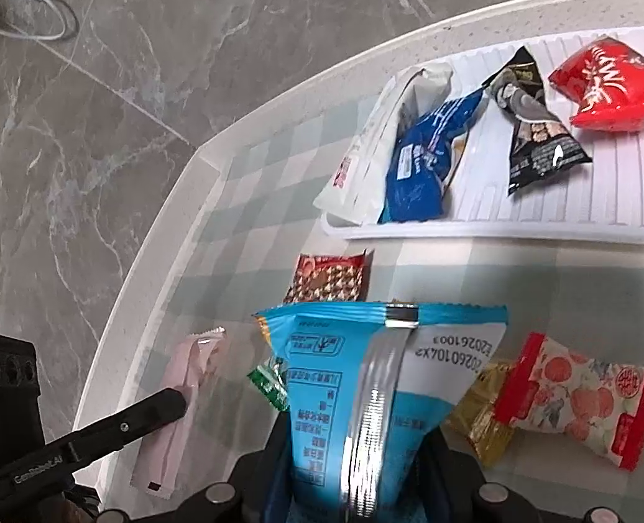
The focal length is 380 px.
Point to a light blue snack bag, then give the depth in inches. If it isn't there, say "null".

(372, 392), 3.6 inches

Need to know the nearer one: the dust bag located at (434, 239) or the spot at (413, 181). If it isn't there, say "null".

null

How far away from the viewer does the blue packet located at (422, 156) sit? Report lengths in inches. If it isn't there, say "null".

9.4 inches

